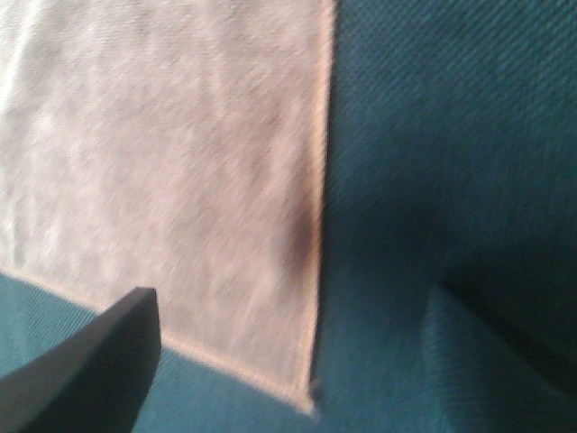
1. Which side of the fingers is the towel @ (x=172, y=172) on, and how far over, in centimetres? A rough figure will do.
left 4 cm
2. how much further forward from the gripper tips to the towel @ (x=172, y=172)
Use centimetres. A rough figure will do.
7 cm
